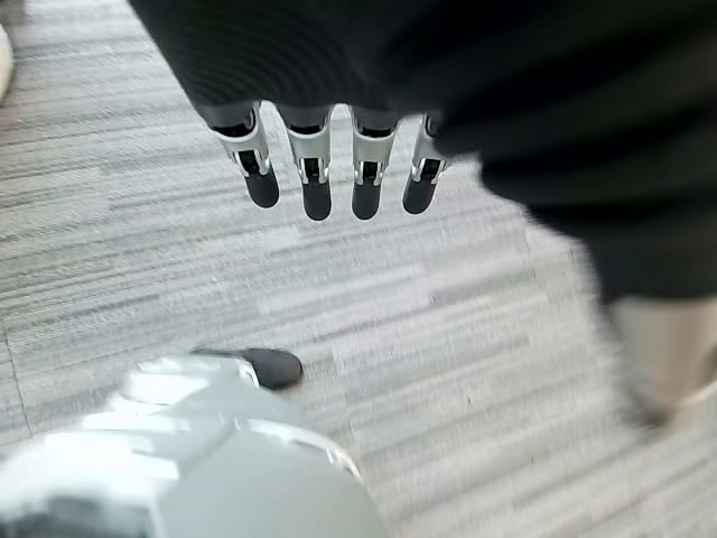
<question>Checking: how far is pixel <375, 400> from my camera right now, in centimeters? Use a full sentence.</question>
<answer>Pixel <375, 400> lies at roughly 60.4 cm from the camera.</answer>
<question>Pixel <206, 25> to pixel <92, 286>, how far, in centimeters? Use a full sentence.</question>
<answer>The segment joining pixel <206, 25> and pixel <92, 286> has a length of 61.4 cm.</answer>
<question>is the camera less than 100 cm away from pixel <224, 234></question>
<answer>Yes.</answer>
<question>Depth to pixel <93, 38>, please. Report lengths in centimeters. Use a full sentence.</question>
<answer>In camera coordinates, pixel <93, 38> has a depth of 58.4 cm.</answer>
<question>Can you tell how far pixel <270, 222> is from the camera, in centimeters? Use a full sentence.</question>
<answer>Pixel <270, 222> lies at roughly 60.2 cm from the camera.</answer>
